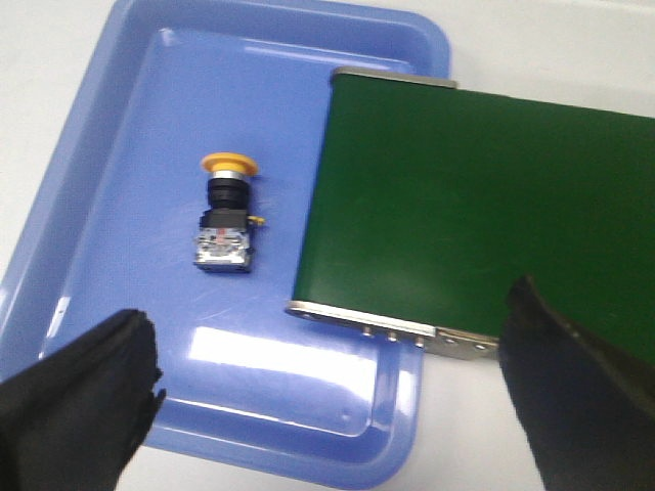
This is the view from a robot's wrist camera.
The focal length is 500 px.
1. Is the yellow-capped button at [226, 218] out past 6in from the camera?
yes
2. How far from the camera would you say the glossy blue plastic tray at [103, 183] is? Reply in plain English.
Looking through the camera, the glossy blue plastic tray at [103, 183] is about 14.6in away.
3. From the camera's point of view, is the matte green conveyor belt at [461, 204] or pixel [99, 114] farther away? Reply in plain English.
Between pixel [99, 114] and the matte green conveyor belt at [461, 204], the greater distance from the camera belongs to pixel [99, 114].
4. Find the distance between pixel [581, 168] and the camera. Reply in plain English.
By my estimate, pixel [581, 168] is 11.7in from the camera.
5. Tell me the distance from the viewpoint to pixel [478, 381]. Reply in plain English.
From where the picture was taken, pixel [478, 381] is about 12.5in away.
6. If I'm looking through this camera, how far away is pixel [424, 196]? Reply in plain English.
The image puts pixel [424, 196] at a depth of 11.5in.
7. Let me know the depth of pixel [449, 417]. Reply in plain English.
In this image, the depth of pixel [449, 417] is roughly 12.2in.
